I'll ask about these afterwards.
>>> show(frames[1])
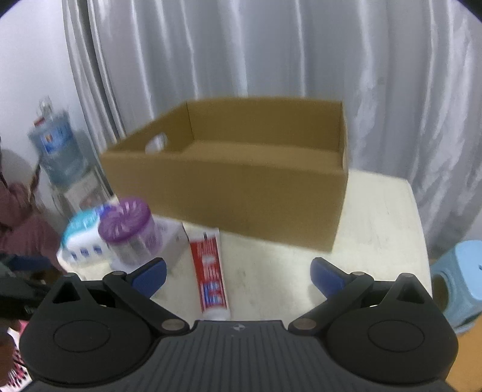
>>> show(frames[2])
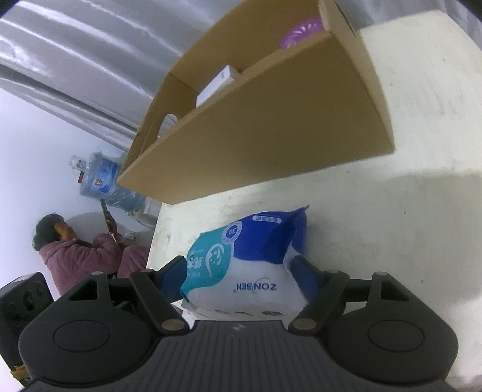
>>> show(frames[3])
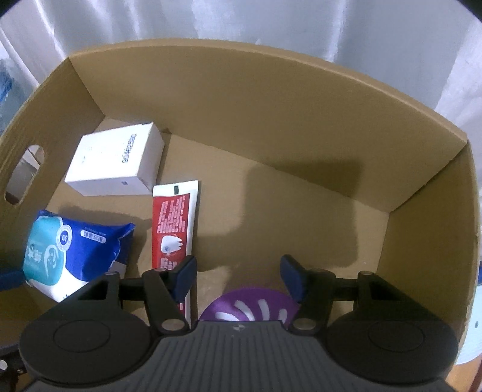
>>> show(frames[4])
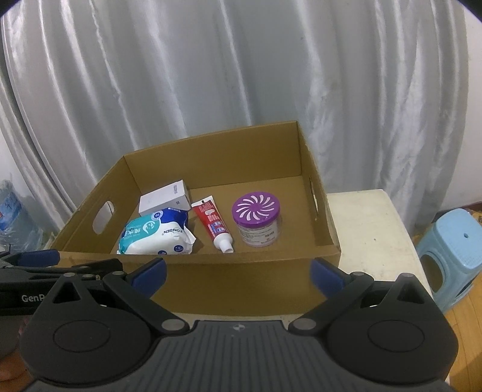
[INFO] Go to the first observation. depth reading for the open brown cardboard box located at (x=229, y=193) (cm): 25.9
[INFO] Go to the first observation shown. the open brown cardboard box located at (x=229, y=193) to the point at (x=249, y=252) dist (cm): 8.0
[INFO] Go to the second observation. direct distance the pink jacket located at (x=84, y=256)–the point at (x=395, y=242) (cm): 88.0
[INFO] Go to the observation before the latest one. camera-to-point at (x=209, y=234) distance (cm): 19.1
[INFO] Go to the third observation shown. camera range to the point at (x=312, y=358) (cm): 4.0
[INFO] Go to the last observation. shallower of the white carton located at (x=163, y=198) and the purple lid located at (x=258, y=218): purple lid
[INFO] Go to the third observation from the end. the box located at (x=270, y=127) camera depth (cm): 15.1
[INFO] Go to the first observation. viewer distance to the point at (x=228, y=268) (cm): 26.4
